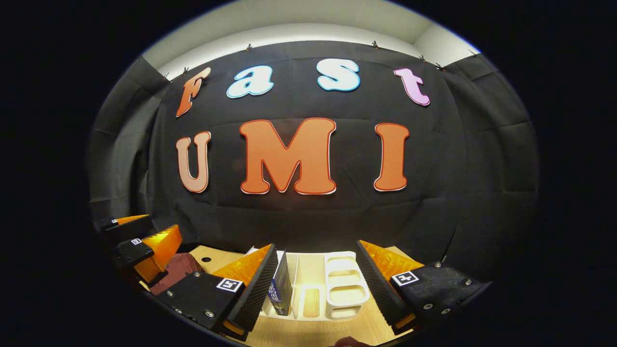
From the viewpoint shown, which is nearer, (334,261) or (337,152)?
(334,261)

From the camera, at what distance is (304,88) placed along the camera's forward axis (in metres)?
0.53

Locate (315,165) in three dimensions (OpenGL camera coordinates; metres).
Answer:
(0.020, 0.048, -0.533)

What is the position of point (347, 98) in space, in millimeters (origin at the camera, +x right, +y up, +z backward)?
(146, 348, -519)

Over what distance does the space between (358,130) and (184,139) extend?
0.77 metres

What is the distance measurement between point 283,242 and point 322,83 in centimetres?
79.1

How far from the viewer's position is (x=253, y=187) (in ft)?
1.84

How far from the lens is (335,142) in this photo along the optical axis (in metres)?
0.52

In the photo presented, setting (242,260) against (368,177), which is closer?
(242,260)

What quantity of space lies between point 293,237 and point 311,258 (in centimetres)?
20.5

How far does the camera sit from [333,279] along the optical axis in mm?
324

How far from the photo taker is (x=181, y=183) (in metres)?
0.59

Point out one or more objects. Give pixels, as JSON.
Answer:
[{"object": "dark blue book", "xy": [282, 284]}, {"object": "schoolbag", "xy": [176, 270]}]

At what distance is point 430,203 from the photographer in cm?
56.0

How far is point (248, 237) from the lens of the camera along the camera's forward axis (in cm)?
62.8

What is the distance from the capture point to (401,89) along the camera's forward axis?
1.686 ft

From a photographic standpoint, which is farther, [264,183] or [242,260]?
[264,183]

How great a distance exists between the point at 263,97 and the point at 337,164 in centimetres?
42.6
